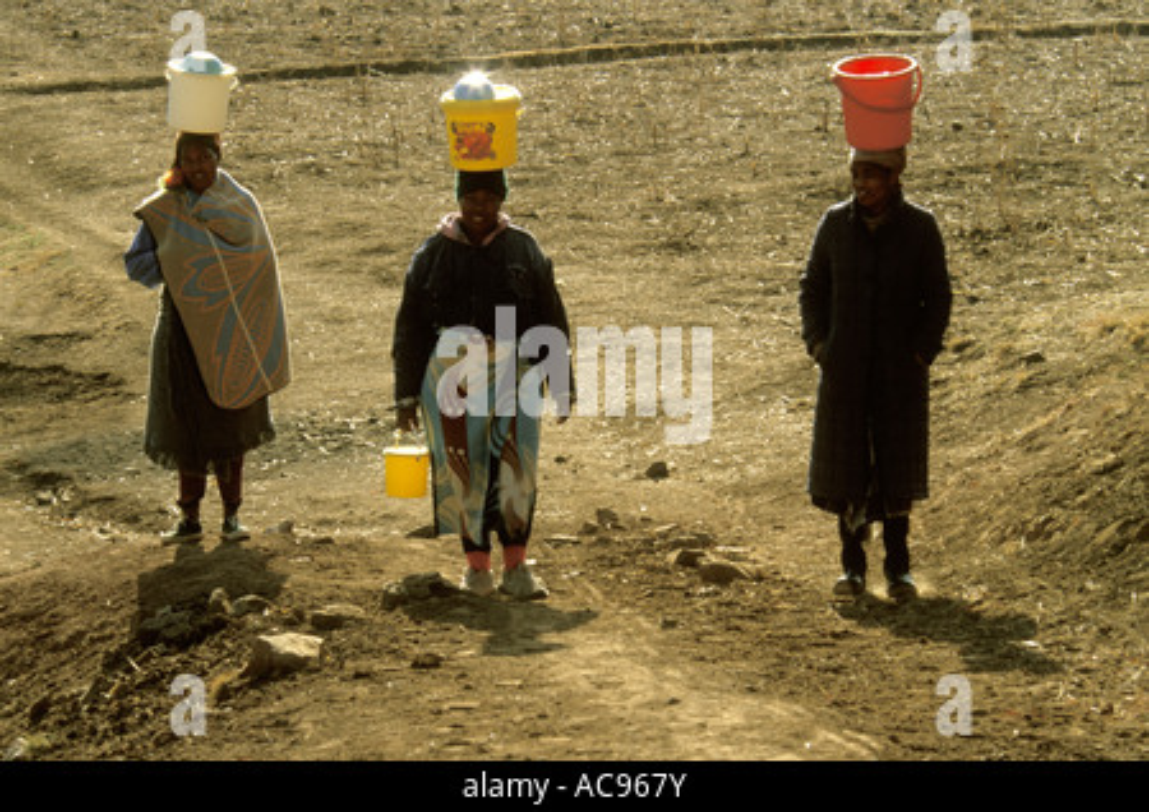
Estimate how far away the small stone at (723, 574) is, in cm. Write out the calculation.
Edges: (698, 572), (746, 572)
Real size: about 16.7 cm
Size in the image = 746 - 698 = 48 px
Focal length: about 4040 px
Distance = focal length * real size / size in the image = 4040 * 16.7 / 48 = 1405.6 cm
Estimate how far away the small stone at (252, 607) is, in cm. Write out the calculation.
Edges: (231, 608), (269, 604)
Real size: about 12.5 cm
Size in the image = sqrt((269 - 231)^2 + (608 - 604)^2) = 38 px
Distance = focal length * real size / size in the image = 4040 * 12.5 / 38 = 1328.9 cm
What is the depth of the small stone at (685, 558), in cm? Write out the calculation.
Edges: (667, 556), (707, 557)
Real size: about 14.1 cm
Size in the image = sqrt((707 - 667)^2 + (557 - 556)^2) = 40 px
Distance = focal length * real size / size in the image = 4040 * 14.1 / 40 = 1424.1 cm
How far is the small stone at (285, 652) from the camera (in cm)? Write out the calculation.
Edges: (247, 659), (324, 649)
Real size: about 21.9 cm
Size in the image = sqrt((324 - 247)^2 + (659 - 649)^2) = 78 px
Distance = focal length * real size / size in the image = 4040 * 21.9 / 78 = 1134.3 cm
